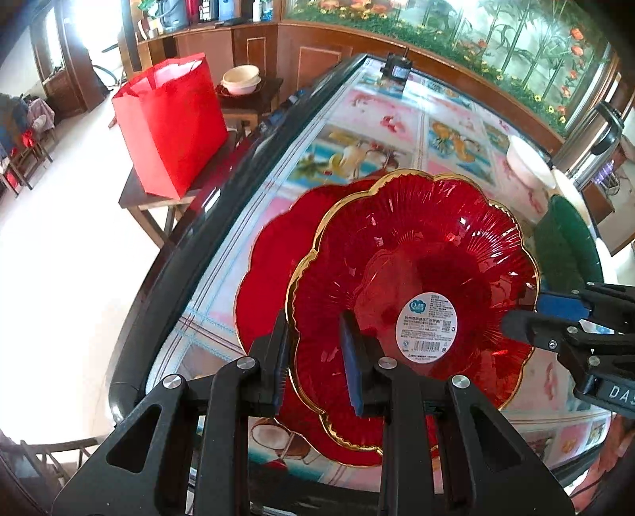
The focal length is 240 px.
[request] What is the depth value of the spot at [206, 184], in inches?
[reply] 9.0 in
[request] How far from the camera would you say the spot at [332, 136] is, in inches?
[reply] 10.9 in
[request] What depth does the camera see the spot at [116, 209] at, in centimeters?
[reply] 102.0 cm
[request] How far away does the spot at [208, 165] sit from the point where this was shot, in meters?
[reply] 0.570 m
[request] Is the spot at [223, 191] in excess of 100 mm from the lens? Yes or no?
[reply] Yes
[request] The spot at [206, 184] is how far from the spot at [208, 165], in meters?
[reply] 0.417 m
